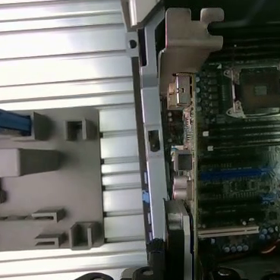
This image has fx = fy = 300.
<question>How far away does the gpu @ 181,229 sit from the point where this was shot? In cm, please. No need to be exact. Leave out the unit.</question>
<answer>14</answer>
<question>Please tell me the depth of point 208,199 as seen from the camera. In cm, please. No need to be exact. Leave out the unit.</question>
<answer>42</answer>
<question>If I'm looking through this camera, how far away is point 264,126? In cm, please. No need to be exact. Leave out the unit.</question>
<answer>42</answer>
